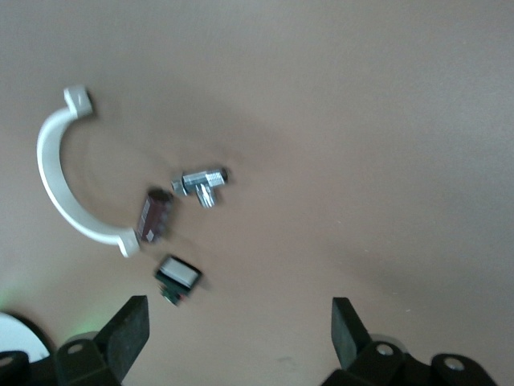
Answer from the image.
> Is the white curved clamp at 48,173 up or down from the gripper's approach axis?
Move the gripper up.
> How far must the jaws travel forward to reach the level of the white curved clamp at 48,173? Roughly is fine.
22 centimetres or so.
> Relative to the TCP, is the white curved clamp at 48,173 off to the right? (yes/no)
No.
